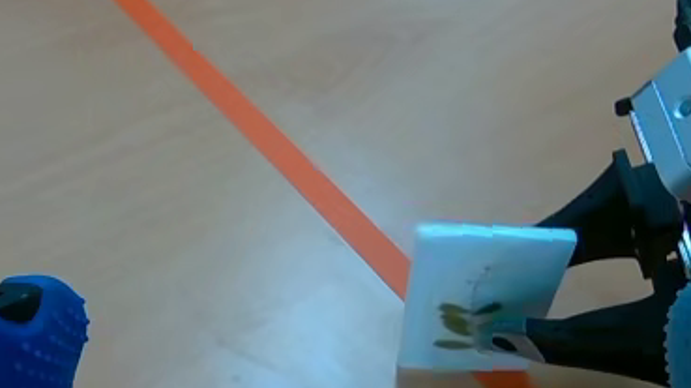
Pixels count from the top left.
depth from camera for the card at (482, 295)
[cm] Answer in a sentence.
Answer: The estimated depth of the card at (482, 295) from the camera is 29.8cm.
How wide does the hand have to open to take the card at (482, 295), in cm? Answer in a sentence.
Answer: The card at (482, 295) is approximately 6.0cm in width.
